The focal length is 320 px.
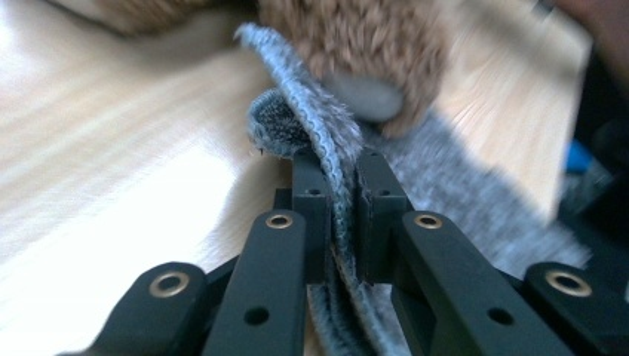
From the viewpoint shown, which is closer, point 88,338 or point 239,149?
point 88,338

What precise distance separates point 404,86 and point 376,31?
0.027 metres

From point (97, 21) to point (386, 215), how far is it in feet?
0.550

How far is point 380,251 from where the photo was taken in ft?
0.278

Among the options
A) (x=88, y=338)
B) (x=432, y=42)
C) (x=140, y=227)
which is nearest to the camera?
(x=88, y=338)

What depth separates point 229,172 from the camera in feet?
0.457

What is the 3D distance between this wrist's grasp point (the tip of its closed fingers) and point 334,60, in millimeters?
50

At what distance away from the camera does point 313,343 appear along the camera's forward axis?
10.3 cm

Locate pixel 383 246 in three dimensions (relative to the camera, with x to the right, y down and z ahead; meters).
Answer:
(0.018, 0.018, 0.084)

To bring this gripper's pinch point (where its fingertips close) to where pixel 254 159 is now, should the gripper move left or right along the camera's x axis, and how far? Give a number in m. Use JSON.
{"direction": "left", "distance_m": 0.032}

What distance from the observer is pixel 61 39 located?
0.470ft

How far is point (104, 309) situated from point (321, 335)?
0.069 m

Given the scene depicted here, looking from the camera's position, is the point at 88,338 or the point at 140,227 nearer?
the point at 88,338

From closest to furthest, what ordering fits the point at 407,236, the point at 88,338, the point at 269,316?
the point at 269,316, the point at 407,236, the point at 88,338

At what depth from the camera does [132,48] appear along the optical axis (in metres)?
0.155

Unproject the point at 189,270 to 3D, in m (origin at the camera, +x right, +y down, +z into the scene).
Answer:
(-0.024, 0.018, 0.063)

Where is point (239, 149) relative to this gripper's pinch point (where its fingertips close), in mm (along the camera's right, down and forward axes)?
(-39, -9, 39)

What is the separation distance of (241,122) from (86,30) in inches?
3.31

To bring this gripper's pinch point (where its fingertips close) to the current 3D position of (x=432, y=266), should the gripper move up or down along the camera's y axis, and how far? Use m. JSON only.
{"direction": "down", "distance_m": 0.021}

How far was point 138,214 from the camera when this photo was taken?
4.64 inches

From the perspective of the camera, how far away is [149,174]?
127mm

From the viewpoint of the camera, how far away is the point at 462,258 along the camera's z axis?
6.3 cm

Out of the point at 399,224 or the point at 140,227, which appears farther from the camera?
the point at 140,227

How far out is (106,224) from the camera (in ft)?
0.368

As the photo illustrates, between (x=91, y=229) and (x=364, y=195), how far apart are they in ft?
0.309

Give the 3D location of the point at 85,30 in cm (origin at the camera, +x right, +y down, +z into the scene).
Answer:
(-10.8, -7.0, 15.0)
